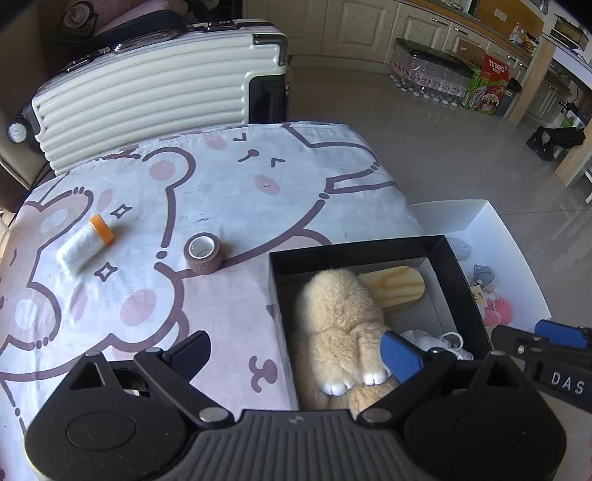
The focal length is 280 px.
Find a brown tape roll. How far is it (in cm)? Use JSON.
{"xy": [204, 254], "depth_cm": 30.3}
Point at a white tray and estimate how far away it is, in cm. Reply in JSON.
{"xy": [477, 211], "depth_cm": 54.9}
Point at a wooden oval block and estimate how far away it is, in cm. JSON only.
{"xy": [398, 287], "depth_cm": 29.1}
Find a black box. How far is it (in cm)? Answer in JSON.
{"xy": [355, 247], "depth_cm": 26.5}
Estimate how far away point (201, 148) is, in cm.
41.2
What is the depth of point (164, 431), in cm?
5.2
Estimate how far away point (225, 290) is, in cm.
29.8
